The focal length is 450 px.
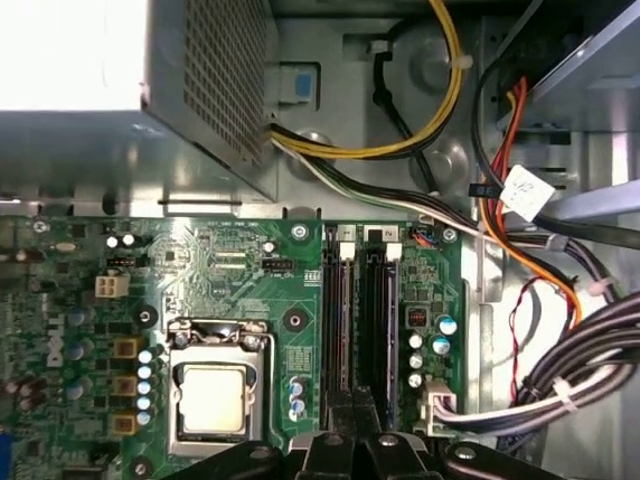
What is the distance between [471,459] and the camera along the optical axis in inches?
3.89

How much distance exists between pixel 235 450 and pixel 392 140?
16.7 cm

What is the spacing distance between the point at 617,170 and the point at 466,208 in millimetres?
77

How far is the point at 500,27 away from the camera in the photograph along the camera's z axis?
0.220 m

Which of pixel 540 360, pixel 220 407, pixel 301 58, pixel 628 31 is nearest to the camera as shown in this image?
pixel 628 31

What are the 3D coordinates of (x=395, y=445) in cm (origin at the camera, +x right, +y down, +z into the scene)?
(1.8, 4.9, 10.6)

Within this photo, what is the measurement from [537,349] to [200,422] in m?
0.171

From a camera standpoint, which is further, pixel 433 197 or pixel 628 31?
pixel 433 197

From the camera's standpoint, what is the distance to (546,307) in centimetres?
22.7

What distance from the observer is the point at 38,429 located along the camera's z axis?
0.222 m

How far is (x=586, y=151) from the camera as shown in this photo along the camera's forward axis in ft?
0.715

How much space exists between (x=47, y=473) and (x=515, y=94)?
281mm

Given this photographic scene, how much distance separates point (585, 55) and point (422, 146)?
0.070 metres

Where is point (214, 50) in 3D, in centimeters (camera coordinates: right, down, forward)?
(-2.9, -5.1, 11.9)

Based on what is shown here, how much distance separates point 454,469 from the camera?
0.320ft

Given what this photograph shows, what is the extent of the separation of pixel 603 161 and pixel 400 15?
127 mm

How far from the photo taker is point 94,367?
0.725 ft

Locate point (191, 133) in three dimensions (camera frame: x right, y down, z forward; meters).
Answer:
(-0.030, -0.025, 0.104)

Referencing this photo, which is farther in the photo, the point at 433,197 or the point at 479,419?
the point at 433,197

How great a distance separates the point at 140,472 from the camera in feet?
0.715

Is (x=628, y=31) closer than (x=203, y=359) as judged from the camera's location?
Yes

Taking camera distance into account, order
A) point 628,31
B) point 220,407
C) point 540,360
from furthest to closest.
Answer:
point 220,407, point 540,360, point 628,31

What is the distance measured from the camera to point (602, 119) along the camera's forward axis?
19.6cm
